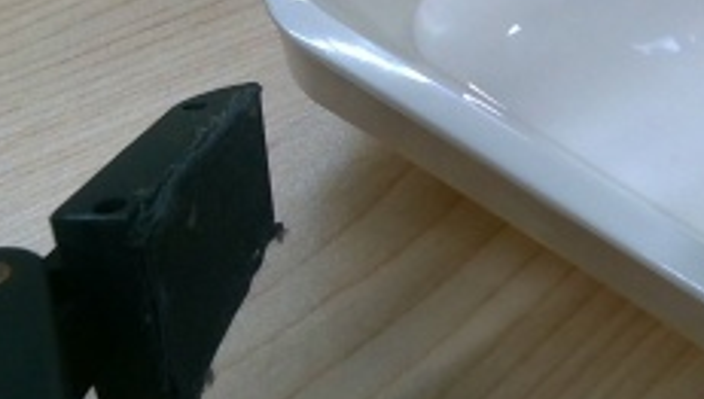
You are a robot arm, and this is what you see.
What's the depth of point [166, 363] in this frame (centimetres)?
7.8 centimetres

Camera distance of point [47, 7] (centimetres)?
16.3 centimetres

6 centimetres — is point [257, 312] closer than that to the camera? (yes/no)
no

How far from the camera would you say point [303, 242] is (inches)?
5.6 inches

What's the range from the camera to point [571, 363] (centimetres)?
13.1 centimetres

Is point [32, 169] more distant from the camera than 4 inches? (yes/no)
yes

